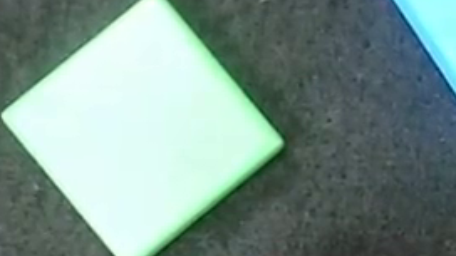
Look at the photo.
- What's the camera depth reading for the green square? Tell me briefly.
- Looks like 131 mm.
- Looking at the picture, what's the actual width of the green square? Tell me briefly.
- Something like 35 mm.
